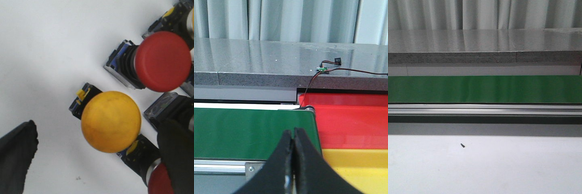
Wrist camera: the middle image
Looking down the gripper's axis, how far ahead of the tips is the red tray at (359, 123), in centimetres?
~35.7 cm

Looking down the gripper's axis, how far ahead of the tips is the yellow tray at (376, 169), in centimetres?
~19.8 cm

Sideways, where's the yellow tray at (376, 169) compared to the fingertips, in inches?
5.8 in to the right

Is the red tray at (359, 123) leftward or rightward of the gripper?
right

